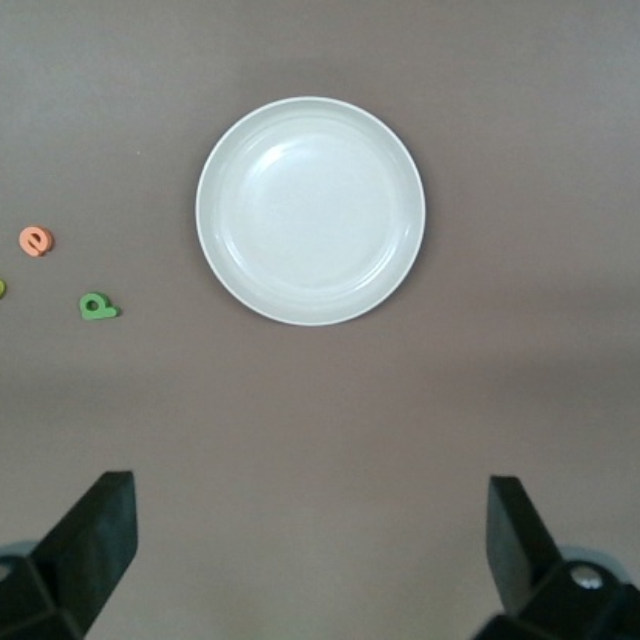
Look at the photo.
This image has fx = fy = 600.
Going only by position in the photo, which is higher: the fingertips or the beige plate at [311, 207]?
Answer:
The beige plate at [311, 207].
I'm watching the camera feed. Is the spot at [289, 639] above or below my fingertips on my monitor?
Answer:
Below.
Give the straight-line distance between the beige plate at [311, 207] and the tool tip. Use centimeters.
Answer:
Approximately 39.2 cm.
